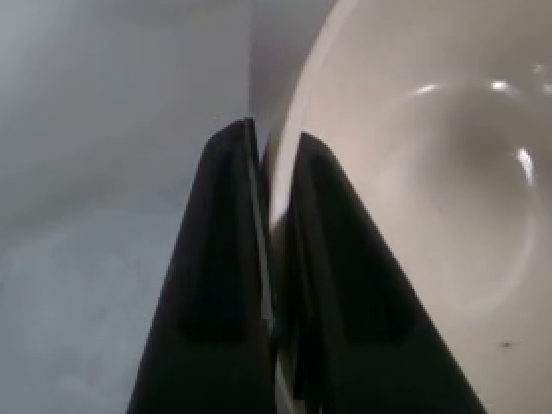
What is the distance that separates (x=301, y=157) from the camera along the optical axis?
0.342 feet

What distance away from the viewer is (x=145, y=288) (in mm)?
681

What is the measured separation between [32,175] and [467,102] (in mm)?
332

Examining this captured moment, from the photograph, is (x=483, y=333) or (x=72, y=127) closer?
(x=483, y=333)

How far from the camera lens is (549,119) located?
174 millimetres

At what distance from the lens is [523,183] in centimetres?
17.8

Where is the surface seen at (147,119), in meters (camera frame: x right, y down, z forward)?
(-0.085, -0.057, 0.420)

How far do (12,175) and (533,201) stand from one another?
0.333 metres

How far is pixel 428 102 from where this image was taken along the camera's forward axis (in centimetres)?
16.8

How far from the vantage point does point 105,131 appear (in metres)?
0.410

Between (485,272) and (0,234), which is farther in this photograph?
(0,234)

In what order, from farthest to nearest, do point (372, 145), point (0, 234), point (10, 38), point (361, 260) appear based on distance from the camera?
point (0, 234), point (10, 38), point (372, 145), point (361, 260)

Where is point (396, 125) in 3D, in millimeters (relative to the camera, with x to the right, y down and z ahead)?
(30, -21, 166)

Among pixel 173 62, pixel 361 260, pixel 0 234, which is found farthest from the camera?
pixel 0 234

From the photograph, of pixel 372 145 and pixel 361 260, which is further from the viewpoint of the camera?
pixel 372 145

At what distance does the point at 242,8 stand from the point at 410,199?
19.5cm

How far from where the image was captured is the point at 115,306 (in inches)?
26.55

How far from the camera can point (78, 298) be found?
2.207ft

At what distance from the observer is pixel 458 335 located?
0.174 metres

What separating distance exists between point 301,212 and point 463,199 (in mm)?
91

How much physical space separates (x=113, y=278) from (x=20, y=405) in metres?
0.158

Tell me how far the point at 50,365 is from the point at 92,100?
0.402 metres

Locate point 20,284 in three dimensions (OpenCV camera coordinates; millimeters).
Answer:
(-270, 82, 670)
